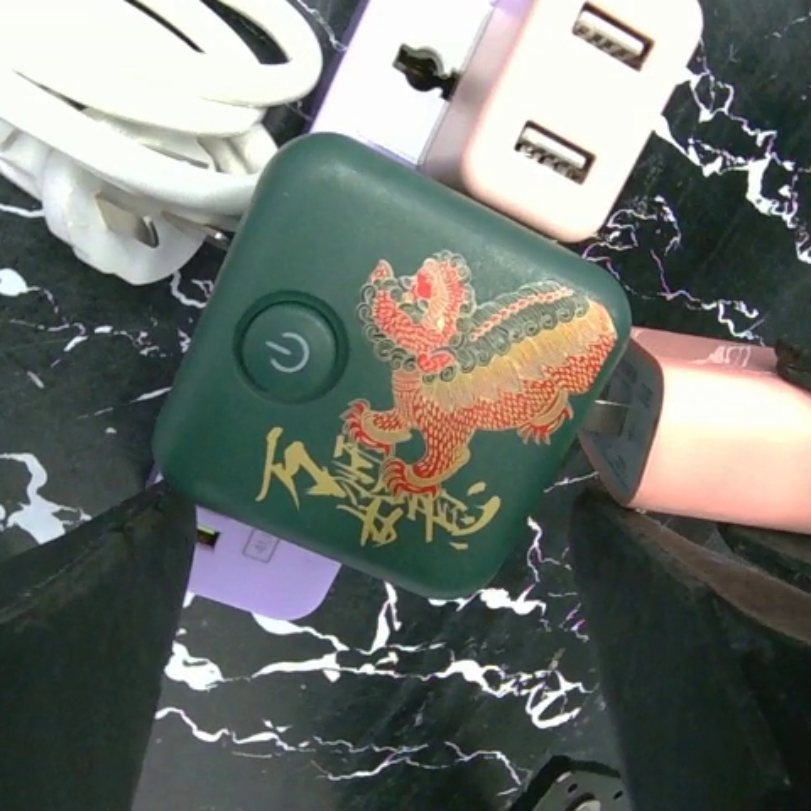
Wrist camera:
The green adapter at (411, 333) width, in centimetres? About 5.4 cm.
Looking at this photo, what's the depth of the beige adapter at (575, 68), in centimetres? It's roughly 10.7 cm from the lens.
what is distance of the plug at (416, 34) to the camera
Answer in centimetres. Roughly 13.6 cm.
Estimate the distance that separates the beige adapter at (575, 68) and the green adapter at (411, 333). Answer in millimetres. Straight line: 47 mm.
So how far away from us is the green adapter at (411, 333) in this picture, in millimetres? 99 mm.
